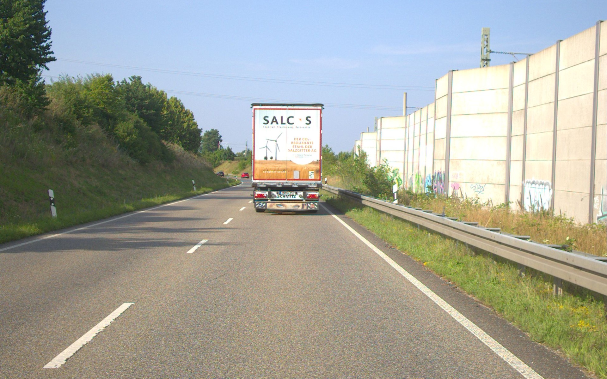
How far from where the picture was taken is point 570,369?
8668 millimetres

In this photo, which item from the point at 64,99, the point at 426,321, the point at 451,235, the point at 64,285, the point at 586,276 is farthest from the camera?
the point at 64,99

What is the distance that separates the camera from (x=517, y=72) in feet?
148

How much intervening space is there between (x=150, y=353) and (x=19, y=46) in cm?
4933

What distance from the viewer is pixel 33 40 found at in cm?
5518

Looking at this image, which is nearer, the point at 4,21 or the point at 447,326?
the point at 447,326

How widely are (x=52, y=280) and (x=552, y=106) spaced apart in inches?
1061

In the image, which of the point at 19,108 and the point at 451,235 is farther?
the point at 19,108

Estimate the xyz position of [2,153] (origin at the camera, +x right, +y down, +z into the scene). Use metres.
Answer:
(-11.73, -1.26, 42.55)

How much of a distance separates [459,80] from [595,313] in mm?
38964

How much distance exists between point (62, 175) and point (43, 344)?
4021 cm

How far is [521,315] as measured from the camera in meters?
11.1

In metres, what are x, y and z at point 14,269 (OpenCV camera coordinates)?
(-4.56, 1.33, 17.22)

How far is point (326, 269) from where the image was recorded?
1792cm

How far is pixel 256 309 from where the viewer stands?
12439 mm

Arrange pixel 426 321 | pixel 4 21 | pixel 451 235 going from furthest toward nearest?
pixel 4 21 > pixel 451 235 > pixel 426 321

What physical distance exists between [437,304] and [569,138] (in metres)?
24.7

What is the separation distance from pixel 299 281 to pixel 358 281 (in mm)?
906

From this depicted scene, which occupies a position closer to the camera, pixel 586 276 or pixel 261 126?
pixel 586 276

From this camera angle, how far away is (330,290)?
1456cm

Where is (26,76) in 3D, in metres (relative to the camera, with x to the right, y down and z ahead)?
(-14.74, -5.84, 58.11)

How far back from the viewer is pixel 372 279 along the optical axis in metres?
16.2

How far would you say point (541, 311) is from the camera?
1153cm
